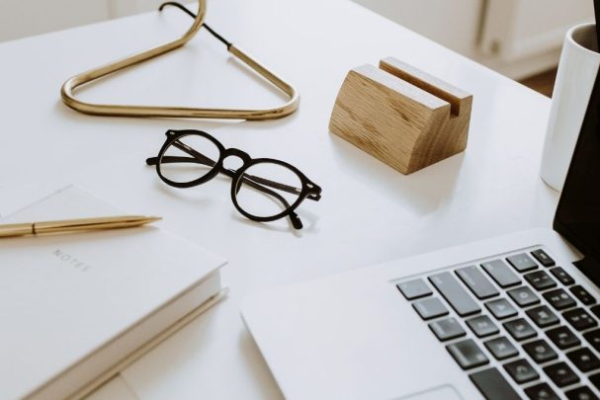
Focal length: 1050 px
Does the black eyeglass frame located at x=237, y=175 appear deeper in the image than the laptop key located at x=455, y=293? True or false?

true

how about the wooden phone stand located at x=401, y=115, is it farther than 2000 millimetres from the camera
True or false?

false

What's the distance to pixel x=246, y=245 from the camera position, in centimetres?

78.0

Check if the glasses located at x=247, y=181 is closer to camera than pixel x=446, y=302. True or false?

false

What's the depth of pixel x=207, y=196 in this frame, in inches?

32.6

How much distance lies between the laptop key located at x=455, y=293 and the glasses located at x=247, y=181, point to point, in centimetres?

21.8

